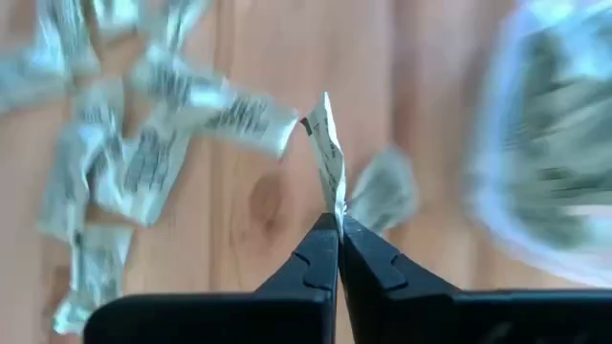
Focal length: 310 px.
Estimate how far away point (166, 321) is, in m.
0.036
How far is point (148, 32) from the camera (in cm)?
16.8
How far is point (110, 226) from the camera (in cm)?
15.9
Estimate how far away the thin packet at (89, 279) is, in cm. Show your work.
Actual size: about 2.5 cm
Endpoints: (71, 275), (121, 286)
Apparent size = sqrt((121 - 71)^2 + (286 - 275)^2) = 51 px
Depth = focal length * actual size / apparent size = 310 * 2.5 / 51 = 15.2 cm
